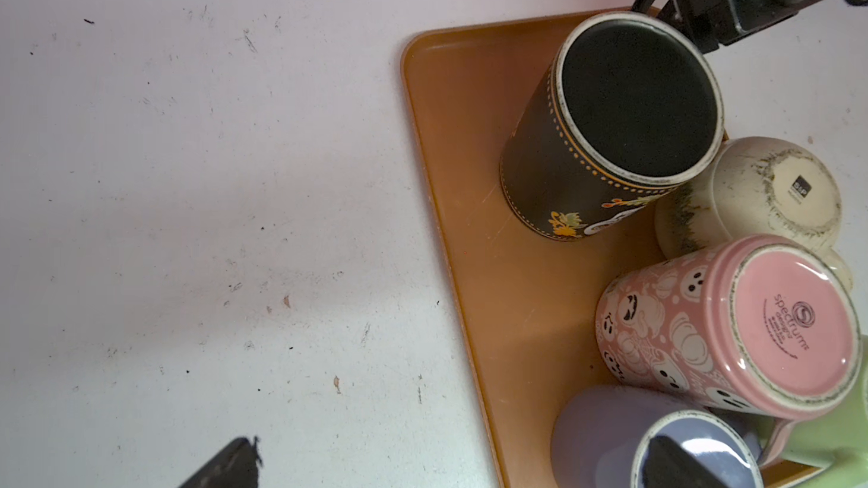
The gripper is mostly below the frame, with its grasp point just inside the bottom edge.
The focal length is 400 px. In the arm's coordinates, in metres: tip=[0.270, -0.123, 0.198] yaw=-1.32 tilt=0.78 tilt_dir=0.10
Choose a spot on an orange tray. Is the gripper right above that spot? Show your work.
Orange tray: at (469, 195)
Spot straight below the gripper: (406, 406)
Gap right in the image ≈ 0.045 m
Gap up in the image ≈ 0.143 m
Image right, in the arm's axes = (cos(yaw), sin(yaw)) = (cos(-1.32), sin(-1.32)) = (0.248, -0.969)
Image up, in the arm's axes = (-sin(yaw), cos(yaw)) = (0.969, 0.248)
Move = gap right * image right + gap up * image up = 0.045 * (0.248, -0.969) + 0.143 * (0.969, 0.248) = (0.150, -0.008) m
Goal = tip + move = (0.270, -0.123) + (0.150, -0.008) = (0.420, -0.131) m
Distance to move = sqrt(0.150^2 + (-0.008)^2) = 0.150 m
Lined up (within 0.02 m)? 0.150 >= 0.02, so no
